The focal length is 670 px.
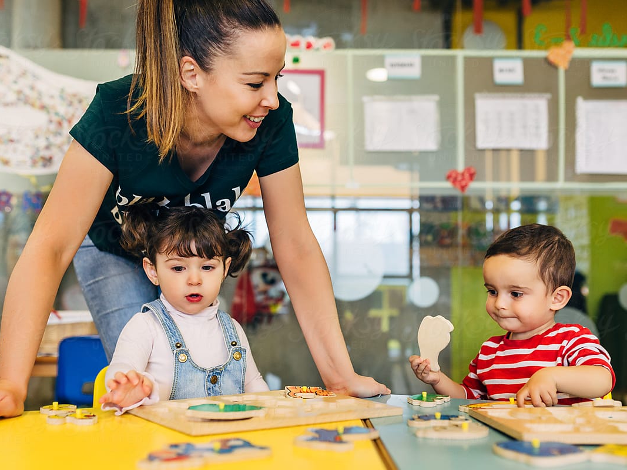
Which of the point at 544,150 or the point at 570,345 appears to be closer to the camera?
the point at 570,345

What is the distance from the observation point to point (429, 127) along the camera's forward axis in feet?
9.38

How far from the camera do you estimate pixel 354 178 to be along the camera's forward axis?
2.86 m

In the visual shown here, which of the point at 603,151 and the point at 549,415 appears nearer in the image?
the point at 549,415

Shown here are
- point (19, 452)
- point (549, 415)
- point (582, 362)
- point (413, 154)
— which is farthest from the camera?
point (413, 154)

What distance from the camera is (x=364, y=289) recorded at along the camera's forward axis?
9.37ft

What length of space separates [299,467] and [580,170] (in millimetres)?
2664

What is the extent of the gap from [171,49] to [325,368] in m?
0.56

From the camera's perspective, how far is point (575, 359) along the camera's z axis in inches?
41.3

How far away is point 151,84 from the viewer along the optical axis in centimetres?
105

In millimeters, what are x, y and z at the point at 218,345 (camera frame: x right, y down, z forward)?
(-159, 185, 1119)

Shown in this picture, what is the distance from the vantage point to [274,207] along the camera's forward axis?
1.19 m

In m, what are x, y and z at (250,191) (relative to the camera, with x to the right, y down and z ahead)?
(-0.26, -0.18, 2.76)

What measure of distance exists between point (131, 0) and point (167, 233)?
1997 millimetres

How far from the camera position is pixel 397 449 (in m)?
0.58

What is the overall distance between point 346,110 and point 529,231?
1.76 metres

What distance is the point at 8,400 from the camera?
766 mm

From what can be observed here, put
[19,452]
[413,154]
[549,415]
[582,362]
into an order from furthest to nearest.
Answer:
[413,154] → [582,362] → [549,415] → [19,452]

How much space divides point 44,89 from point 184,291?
200 centimetres

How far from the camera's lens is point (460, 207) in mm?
2858

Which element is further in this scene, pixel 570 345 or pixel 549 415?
pixel 570 345

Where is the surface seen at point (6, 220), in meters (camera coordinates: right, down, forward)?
(-1.28, -0.06, 2.77)

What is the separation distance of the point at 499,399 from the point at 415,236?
1.82 metres
